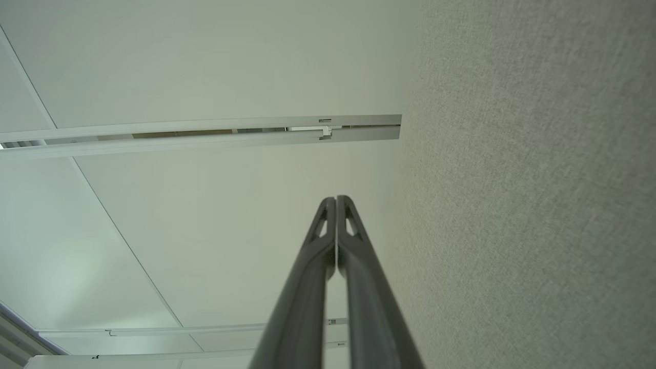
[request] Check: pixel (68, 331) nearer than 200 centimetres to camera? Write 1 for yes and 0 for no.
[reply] 1
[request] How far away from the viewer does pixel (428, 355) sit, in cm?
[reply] 30.8 centimetres
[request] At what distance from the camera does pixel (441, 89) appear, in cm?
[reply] 26.3 centimetres
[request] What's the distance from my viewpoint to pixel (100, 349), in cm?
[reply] 116.5 centimetres
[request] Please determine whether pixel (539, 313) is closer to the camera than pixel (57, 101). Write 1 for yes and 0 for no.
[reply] 1
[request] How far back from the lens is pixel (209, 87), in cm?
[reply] 65.4 centimetres
